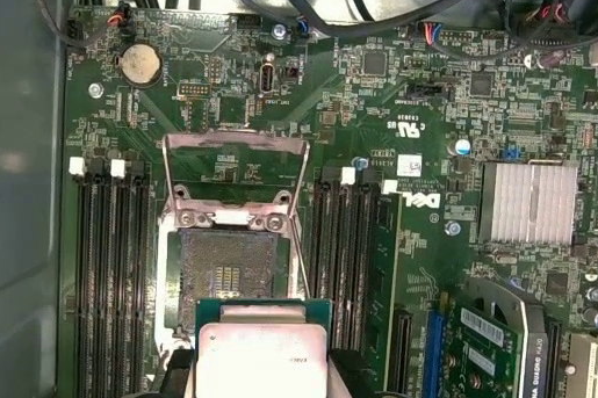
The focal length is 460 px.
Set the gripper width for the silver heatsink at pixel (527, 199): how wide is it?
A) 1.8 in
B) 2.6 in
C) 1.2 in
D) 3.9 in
A
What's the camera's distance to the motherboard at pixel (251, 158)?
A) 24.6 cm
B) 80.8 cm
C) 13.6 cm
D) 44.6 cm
A
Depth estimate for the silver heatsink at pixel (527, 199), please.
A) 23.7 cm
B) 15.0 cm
A
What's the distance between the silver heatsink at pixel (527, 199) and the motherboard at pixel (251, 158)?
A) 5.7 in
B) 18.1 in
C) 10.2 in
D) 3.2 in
A
